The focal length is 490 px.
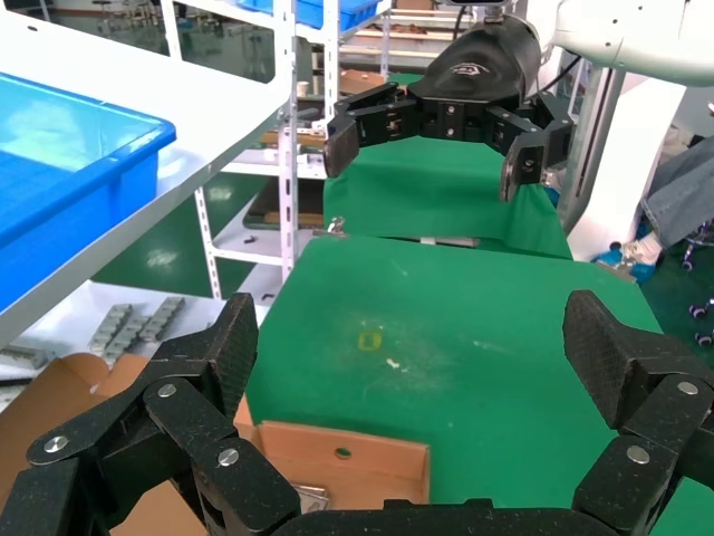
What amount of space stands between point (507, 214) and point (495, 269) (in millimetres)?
515

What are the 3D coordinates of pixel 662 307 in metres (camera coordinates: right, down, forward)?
(1.340, 0.174, 2.063)

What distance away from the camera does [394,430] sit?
21.93 inches

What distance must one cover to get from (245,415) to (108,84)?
418mm

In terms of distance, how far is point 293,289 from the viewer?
77.3 cm

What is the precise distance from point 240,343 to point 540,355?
61.2 centimetres

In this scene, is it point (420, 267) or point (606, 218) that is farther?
point (606, 218)

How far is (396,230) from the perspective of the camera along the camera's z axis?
1.325m

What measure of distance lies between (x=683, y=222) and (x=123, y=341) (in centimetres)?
178.7

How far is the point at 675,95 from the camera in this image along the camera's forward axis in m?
1.491

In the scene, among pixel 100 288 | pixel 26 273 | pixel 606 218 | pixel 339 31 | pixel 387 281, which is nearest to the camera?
pixel 26 273

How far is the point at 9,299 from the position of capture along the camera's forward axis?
0.288m

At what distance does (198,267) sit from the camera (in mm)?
2043

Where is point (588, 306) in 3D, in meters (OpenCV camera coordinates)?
(0.067, 0.011, 0.136)

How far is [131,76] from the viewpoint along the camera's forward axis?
60.3cm

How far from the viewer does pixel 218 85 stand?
2.072ft

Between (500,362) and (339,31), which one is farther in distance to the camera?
(339,31)

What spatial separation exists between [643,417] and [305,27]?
4.002 feet

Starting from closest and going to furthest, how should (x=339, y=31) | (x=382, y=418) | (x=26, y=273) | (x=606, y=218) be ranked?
(x=26, y=273) < (x=382, y=418) < (x=339, y=31) < (x=606, y=218)

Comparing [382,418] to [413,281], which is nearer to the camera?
[382,418]

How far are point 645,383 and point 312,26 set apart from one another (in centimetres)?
120.7

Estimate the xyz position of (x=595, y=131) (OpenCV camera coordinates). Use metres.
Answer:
(0.838, -0.481, 1.672)

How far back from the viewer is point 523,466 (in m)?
0.520
